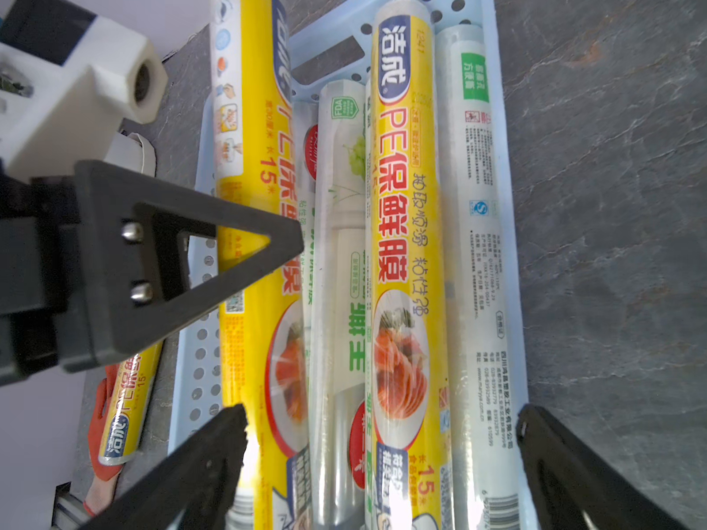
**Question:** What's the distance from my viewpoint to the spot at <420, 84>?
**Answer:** 16.6 centimetres or so.

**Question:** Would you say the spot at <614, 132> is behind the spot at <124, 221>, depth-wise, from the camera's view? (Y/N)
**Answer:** Y.

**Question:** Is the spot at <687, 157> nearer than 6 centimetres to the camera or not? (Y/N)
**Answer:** N.

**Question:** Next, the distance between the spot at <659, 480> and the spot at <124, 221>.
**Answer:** Straight line: 25.6 centimetres.

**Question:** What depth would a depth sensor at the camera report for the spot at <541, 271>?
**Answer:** The camera is 18.1 centimetres from the spot at <541, 271>.

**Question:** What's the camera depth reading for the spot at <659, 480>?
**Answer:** Approximately 14.0 centimetres.

